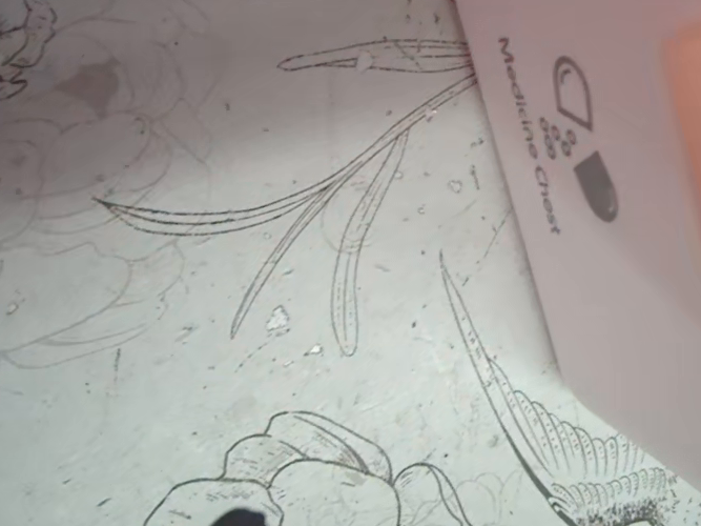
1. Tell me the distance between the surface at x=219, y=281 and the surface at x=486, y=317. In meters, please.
0.081 m or so.
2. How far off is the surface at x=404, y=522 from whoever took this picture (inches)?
Close to 9.5 in.
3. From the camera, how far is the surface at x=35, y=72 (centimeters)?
Estimated at 20.1 cm.
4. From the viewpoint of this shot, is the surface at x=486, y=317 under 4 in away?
no
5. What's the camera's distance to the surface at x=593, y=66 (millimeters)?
145 mm, roughly.
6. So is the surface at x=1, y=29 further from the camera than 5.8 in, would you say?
yes
